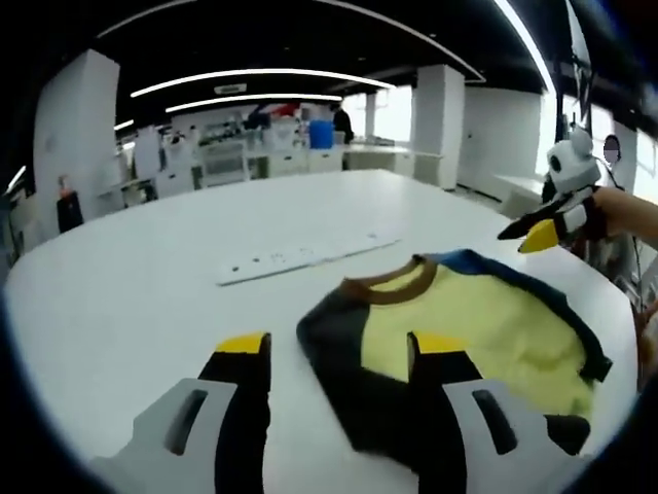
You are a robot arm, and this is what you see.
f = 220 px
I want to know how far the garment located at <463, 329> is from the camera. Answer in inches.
7.4 in
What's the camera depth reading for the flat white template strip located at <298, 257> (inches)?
12.3 in
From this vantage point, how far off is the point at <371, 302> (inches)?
8.9 in
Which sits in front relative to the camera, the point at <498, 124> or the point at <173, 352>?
the point at <173, 352>
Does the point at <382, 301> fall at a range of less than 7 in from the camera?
no
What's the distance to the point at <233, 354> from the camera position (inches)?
3.0 in
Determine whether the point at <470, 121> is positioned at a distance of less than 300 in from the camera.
yes
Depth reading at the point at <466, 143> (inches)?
155.1 in
